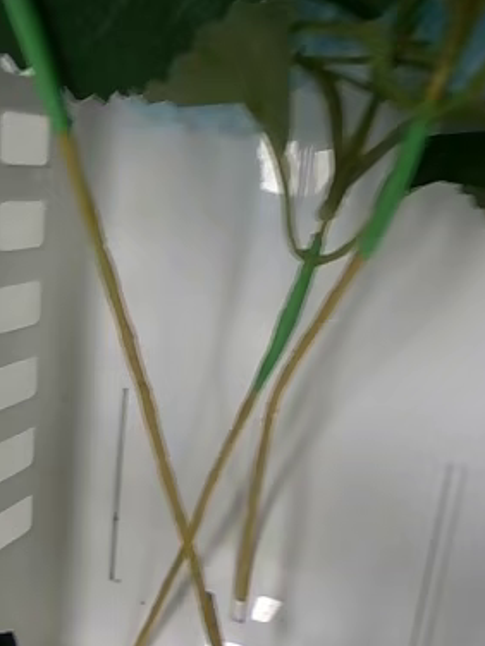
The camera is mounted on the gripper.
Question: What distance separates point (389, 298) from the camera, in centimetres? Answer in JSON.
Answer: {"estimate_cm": 20.1}

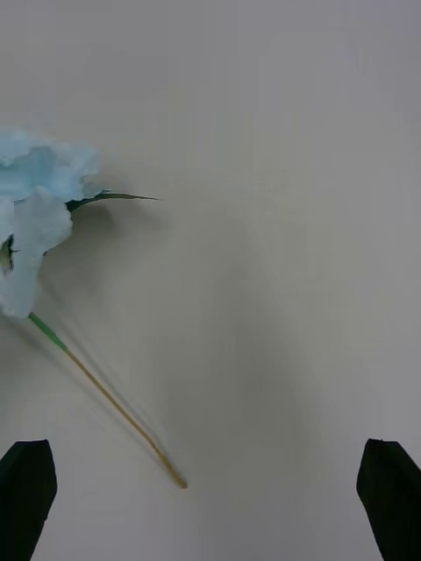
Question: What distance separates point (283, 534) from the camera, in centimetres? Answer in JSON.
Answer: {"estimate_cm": 32.7}

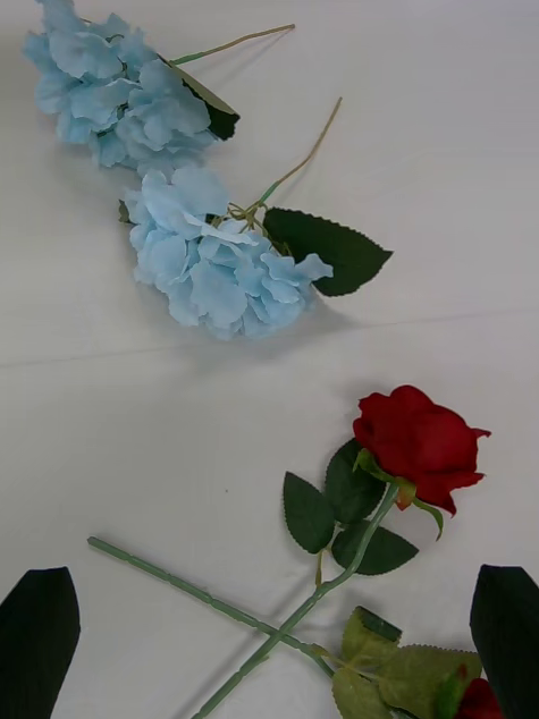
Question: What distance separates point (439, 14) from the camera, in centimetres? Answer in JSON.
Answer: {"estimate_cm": 50.3}

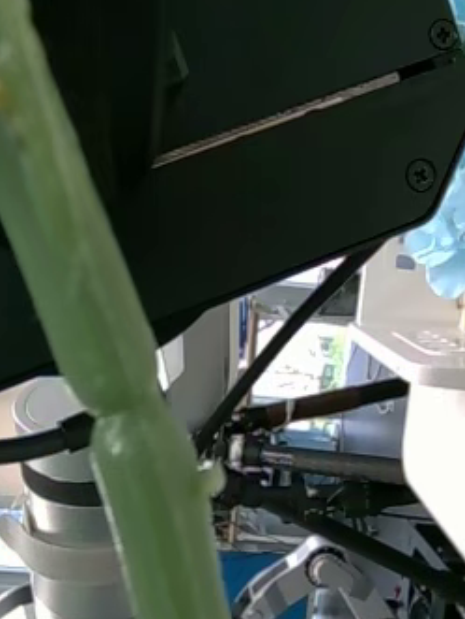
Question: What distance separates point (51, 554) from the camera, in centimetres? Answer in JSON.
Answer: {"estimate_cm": 29.8}

